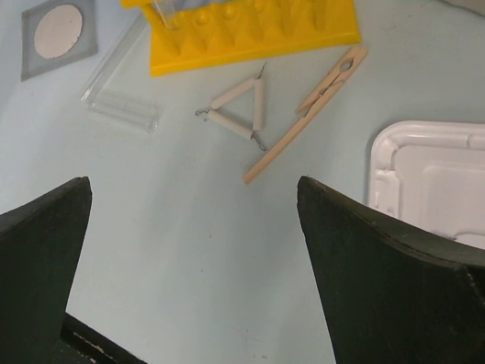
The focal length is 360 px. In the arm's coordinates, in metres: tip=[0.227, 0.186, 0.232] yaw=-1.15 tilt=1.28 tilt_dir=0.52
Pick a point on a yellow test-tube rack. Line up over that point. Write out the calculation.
Yellow test-tube rack: at (308, 17)
Spot straight below the gripper: (271, 241)
Gap right in the image ≈ 0.062 m
Gap up in the image ≈ 0.227 m
Image right, in the arm's axes = (cos(yaw), sin(yaw)) = (cos(-1.15), sin(-1.15)) = (0.408, -0.913)
Image up, in the arm's axes = (-sin(yaw), cos(yaw)) = (0.913, 0.408)
Move = gap right × image right + gap up × image up = 0.062 × (0.408, -0.913) + 0.227 × (0.913, 0.408) = (0.233, 0.036) m
Target = tip + move = (0.227, 0.186) + (0.233, 0.036) = (0.460, 0.222) m
Length of the move = √(0.233² + 0.036²) = 0.236 m
Lined up before moving (within 0.02 m)? 0.236 ≥ 0.02, so no
